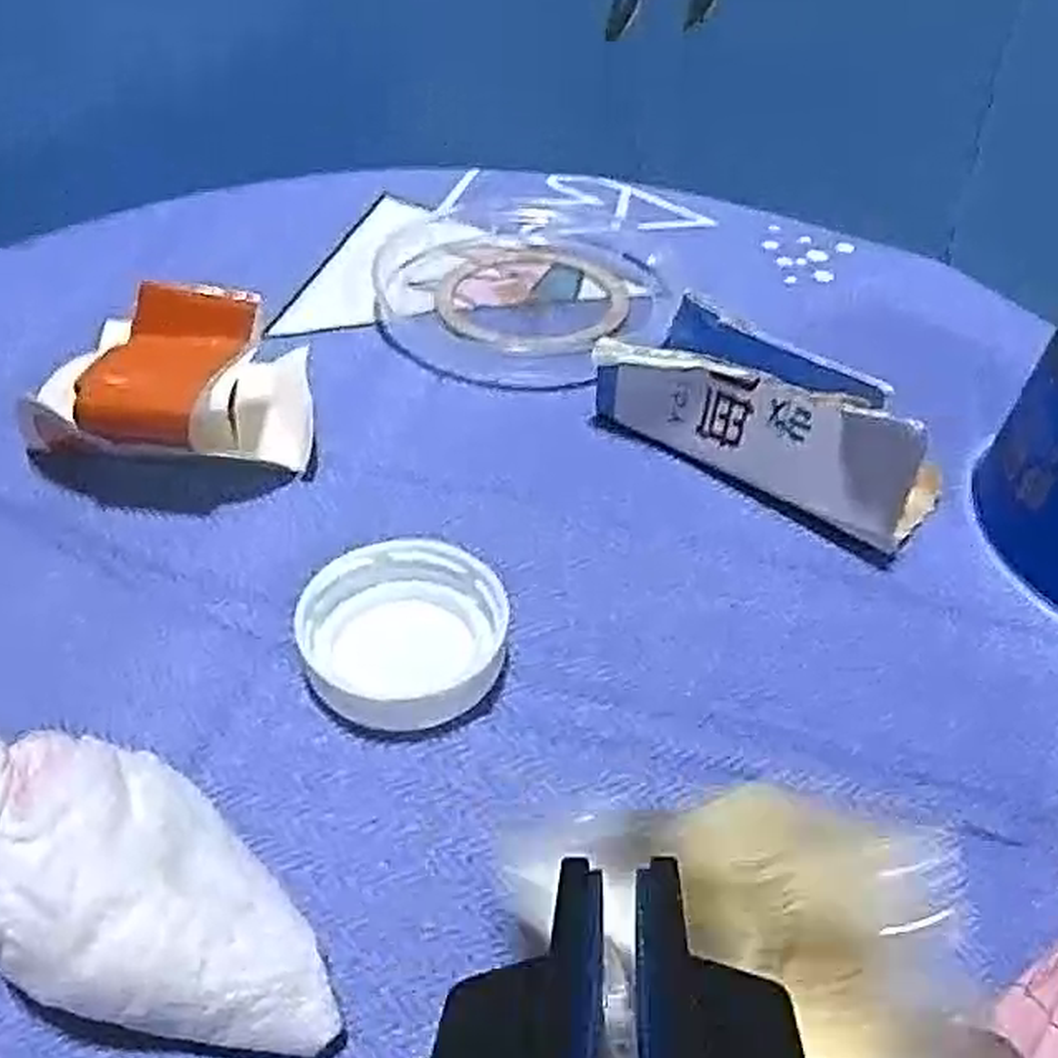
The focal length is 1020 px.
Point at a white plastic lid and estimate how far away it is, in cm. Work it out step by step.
Position in the image: (403, 636)
Opposite edges: (293, 636), (509, 636)
Apparent span = 509 − 293 = 216 px
Real span ≈ 4.1 cm
Depth = focal length × real span / apparent span = 1020 × 4.1 / 216 = 19.4 cm
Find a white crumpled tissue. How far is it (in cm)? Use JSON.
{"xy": [129, 901], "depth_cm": 13.4}
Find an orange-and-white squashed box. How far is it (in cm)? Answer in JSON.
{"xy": [171, 388], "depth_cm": 19.9}
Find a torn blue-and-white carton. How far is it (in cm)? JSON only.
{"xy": [759, 437], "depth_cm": 22.8}
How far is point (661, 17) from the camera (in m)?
0.47
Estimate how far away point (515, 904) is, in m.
0.17
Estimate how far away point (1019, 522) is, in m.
0.23
